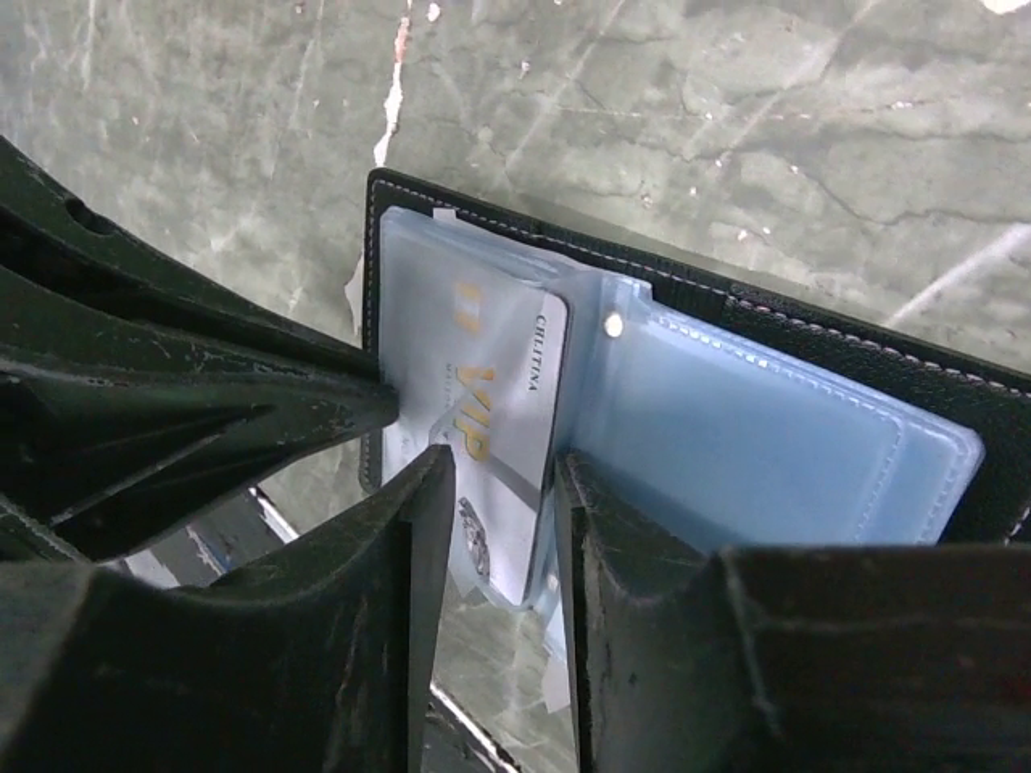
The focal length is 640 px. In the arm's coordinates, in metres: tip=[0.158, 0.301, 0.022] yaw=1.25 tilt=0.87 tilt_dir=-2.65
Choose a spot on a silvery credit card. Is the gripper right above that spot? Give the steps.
Silvery credit card: pixel (471, 337)
Spot straight below the gripper: (514, 453)
Gap right in the picture ~ -0.011 m
Gap up in the picture ~ 0.027 m
Picture right, in the arm's axes = (cos(yaw), sin(yaw)) = (cos(1.25), sin(1.25)) = (0.315, 0.949)
Picture up, in the arm's axes = (-sin(yaw), cos(yaw)) = (-0.949, 0.315)
Move = gap right * picture right + gap up * picture up = -0.011 * (0.315, 0.949) + 0.027 * (-0.949, 0.315) = (-0.029, -0.002) m
Goal = tip + move = (0.158, 0.301) + (-0.029, -0.002) = (0.129, 0.299) m
Length of the move = sqrt((-0.029)**2 + (-0.002)**2) = 0.029 m
Lined up (within 0.02 m)? 0.029 >= 0.02, so no
